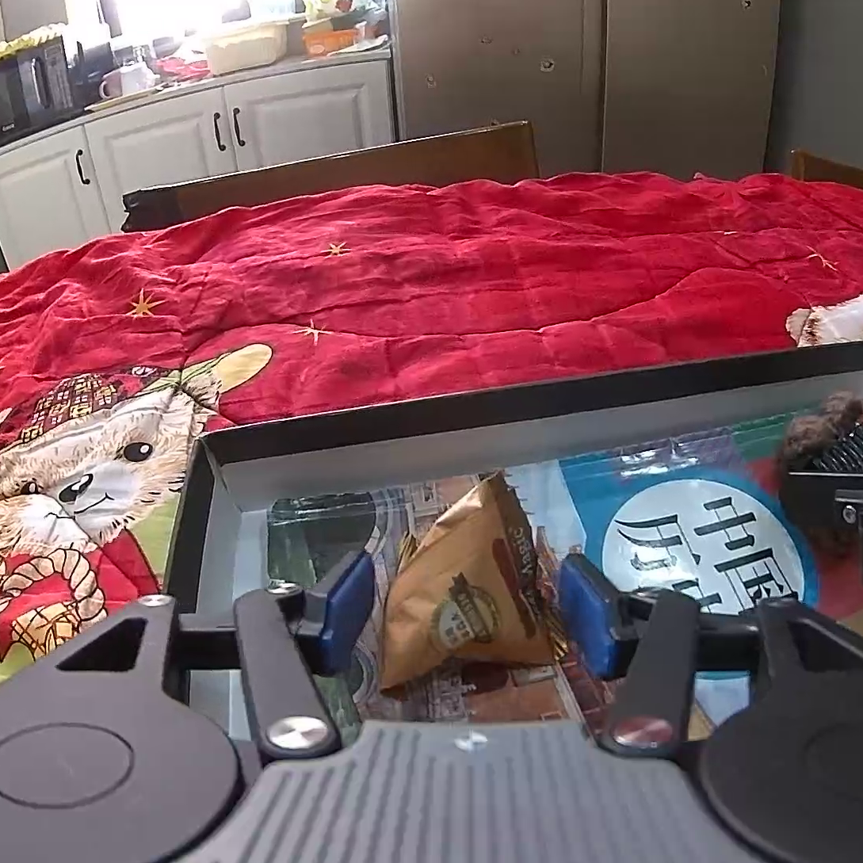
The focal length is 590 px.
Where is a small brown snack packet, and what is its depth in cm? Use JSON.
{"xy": [463, 594], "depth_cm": 13.9}
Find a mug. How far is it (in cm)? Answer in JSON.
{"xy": [129, 79], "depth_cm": 130.5}
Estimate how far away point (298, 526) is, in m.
0.195
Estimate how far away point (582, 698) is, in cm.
15.1
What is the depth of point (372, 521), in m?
0.198
